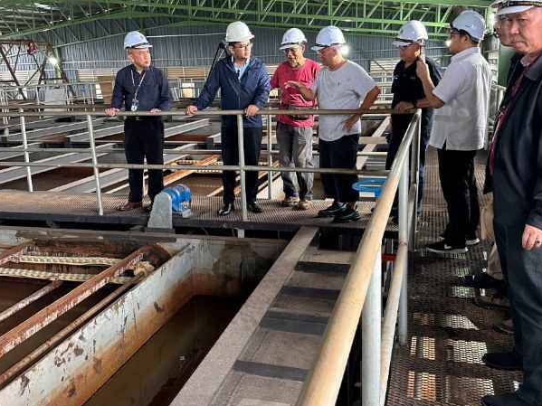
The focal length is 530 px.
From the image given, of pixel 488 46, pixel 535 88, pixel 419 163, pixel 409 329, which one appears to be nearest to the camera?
pixel 535 88

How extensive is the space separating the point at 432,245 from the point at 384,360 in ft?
9.13

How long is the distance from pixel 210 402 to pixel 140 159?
3.48 m

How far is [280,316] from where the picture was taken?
3961mm

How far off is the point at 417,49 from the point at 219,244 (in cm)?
272

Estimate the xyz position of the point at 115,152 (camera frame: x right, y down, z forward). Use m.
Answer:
(-3.16, -1.03, 10.73)

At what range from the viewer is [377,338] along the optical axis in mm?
1353

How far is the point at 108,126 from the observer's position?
16.2 metres

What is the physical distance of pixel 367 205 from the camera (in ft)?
19.7

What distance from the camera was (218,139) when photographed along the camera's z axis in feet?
37.7

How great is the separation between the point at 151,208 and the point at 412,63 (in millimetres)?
3172

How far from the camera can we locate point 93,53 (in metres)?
38.3

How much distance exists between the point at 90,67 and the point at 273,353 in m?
39.0

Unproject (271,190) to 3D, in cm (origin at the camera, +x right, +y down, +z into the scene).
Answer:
(1, -16, 666)

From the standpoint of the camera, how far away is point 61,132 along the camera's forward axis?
13914 mm

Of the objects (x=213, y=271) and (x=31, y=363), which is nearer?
(x=31, y=363)

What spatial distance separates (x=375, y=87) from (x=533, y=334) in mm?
2807

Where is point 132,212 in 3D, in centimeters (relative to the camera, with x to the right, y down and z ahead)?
(-159, 10, 607)

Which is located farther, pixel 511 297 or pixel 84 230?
pixel 84 230

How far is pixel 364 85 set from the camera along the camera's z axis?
471cm

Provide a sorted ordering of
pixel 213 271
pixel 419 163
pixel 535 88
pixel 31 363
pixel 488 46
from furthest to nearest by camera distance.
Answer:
pixel 488 46, pixel 213 271, pixel 419 163, pixel 31 363, pixel 535 88

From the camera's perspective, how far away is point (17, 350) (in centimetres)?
485

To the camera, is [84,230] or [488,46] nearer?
[84,230]
